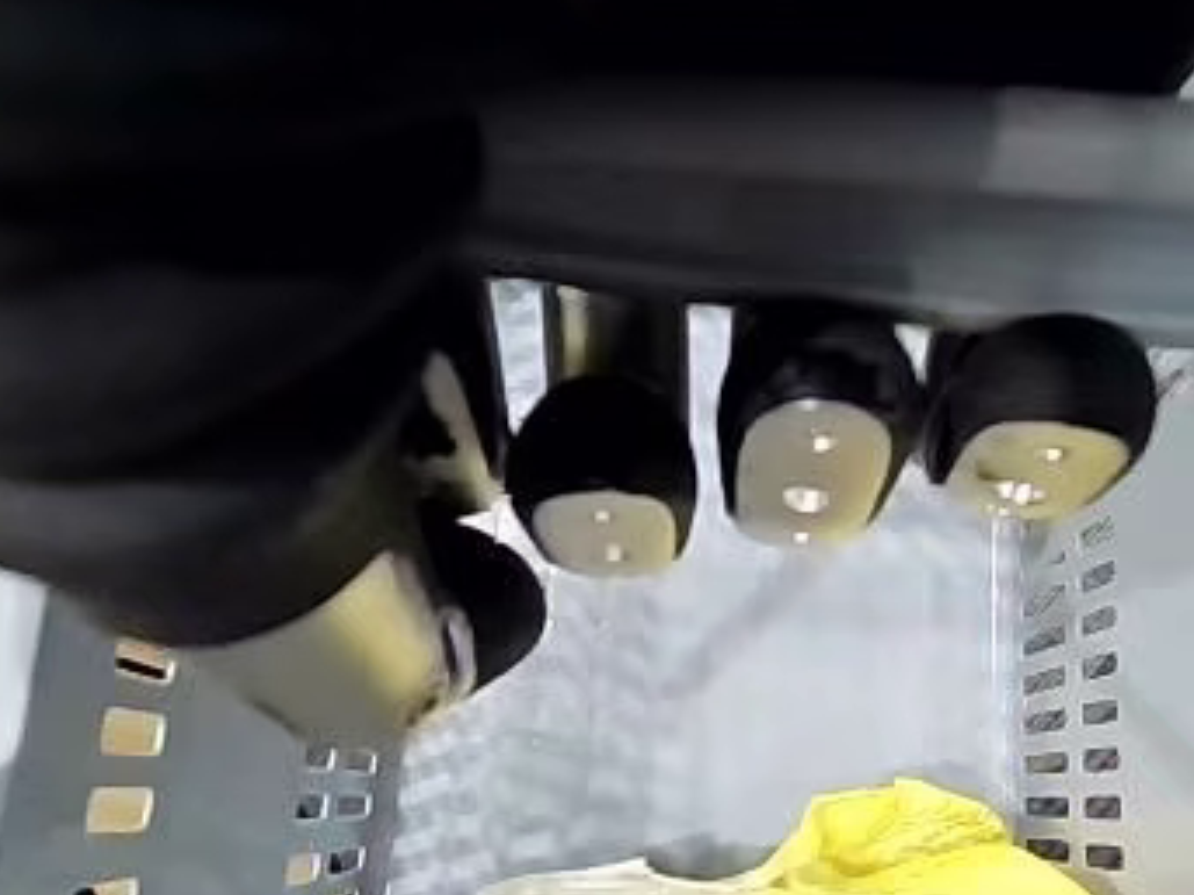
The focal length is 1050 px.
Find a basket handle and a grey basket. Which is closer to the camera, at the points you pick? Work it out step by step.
Basket handle: pixel (1101, 221), depth ≈ 6.9 cm
Grey basket: pixel (193, 844), depth ≈ 21.8 cm
Depths: 6.9 < 21.8
Closer: basket handle
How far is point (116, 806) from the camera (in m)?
0.20
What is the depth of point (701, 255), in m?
0.07
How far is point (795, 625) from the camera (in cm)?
34.3
